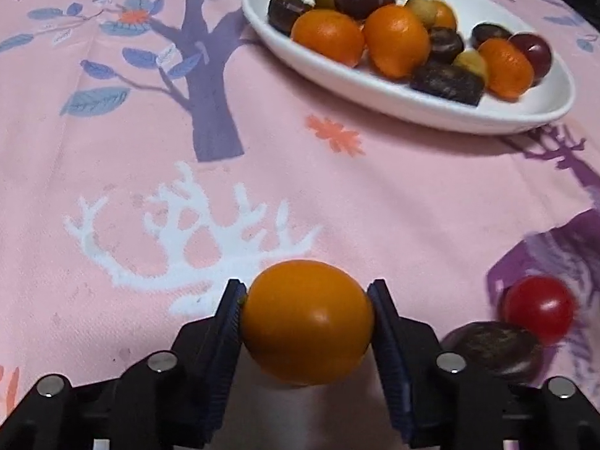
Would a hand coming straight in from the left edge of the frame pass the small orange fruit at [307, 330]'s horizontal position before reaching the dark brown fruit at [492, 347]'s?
yes
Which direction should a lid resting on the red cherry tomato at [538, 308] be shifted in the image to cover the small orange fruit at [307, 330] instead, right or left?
left
